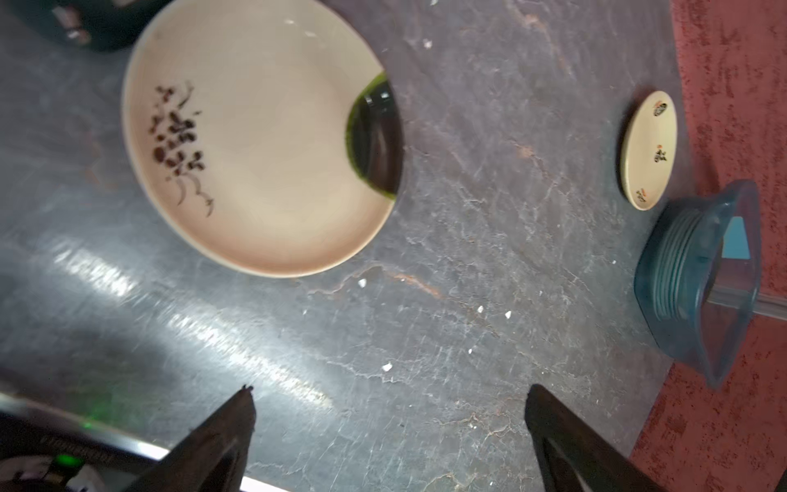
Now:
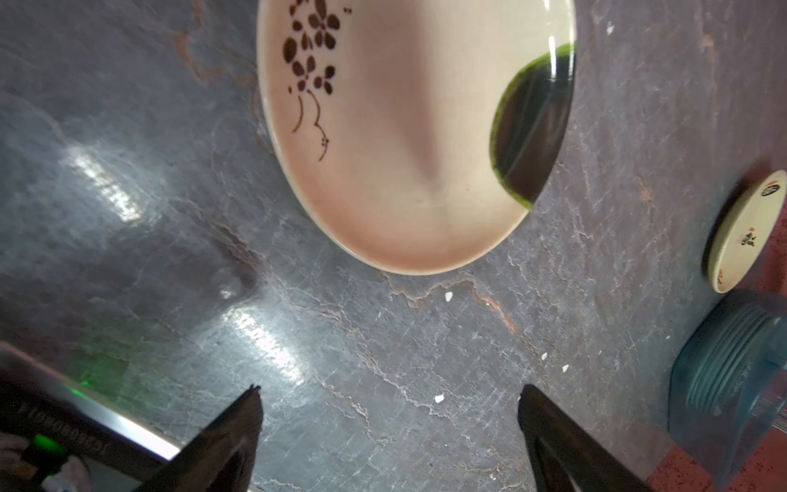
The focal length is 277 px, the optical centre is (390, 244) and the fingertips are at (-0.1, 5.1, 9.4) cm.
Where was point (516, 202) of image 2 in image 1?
[383, 196]
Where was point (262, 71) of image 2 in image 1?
[140, 174]
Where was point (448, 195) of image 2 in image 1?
[326, 208]
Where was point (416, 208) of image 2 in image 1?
[302, 226]
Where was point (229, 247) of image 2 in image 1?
[164, 293]
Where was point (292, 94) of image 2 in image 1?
[171, 180]
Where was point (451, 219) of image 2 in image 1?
[334, 224]
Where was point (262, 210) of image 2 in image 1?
[180, 261]
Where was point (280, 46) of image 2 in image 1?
[150, 155]
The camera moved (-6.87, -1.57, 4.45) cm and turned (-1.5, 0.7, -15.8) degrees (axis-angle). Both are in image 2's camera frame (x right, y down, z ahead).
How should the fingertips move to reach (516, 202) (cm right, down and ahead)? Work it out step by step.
Same point in image 1: (383, 196)
Lens distortion: small
Without the rotation = (383, 196) rotated by (1.5, -0.7, 15.8) degrees = (394, 188)
Parallax in x = 394 - 516 = -122 px
Pixels from centre = 394 - 390 = 4 px
Depth = (focal length * move right - pixels from centre * move ahead) / parallax = (277 * (-6.87) - 4 * 4.45) / (-122) = (-1902.99 - 17.8) / (-122) = -1920.79 / (-122) = 15.7 cm
Right of the camera ≈ 7.1 cm
Down from the camera ≈ -2.2 cm
Offset = (right, down, depth) - fingertips = (7.1, -2.2, 15.7) - (-0.1, 5.1, 9.4) = (7.2, -7.3, 6.3) cm
If I closed now, would that point be between the fingertips? no
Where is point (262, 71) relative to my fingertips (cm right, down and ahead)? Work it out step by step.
Same point in image 1: (140, 174)
Lens distortion: small
Without the rotation = (140, 174) rotated by (1.5, -0.7, 15.8) degrees = (161, 98)
Parallax in x = 161 - 262 = -101 px
Pixels from centre = 161 - 390 = -229 px
Depth = (focal length * move right - pixels from centre * move ahead) / parallax = (277 * (-6.87) - (-229) * 4.45) / (-101) = (-1902.99 - (-1019.05)) / (-101) = -883.94 / (-101) = 8.8 cm
Right of the camera ≈ -4.1 cm
Down from the camera ≈ -5.2 cm
Offset = (right, down, depth) - fingertips = (-4.1, -5.2, 8.8) - (-0.1, 5.1, 9.4) = (-4.0, -10.3, -0.6) cm
If I closed now, would that point be between the fingertips? no
